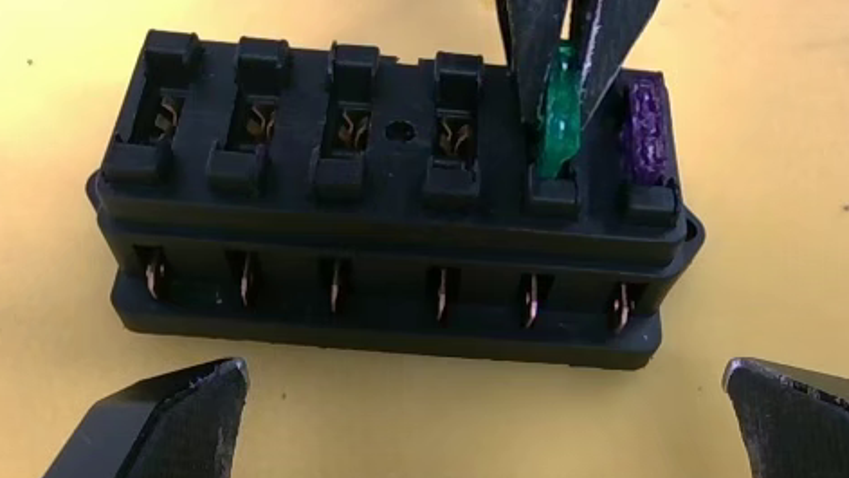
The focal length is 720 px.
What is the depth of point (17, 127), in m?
0.141
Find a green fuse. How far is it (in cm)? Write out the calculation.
Pixel: (561, 98)
Edges: (556, 175), (569, 44)
Size in the image = √((569 − 556)² + (175 − 44)²) = 132 px
Actual size ≈ 1.8 cm
Depth = focal length × actual size ÷ size in the image = 720 × 1.8 ÷ 132 = 9.8 cm
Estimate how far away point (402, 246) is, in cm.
10.7
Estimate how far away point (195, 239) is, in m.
0.107
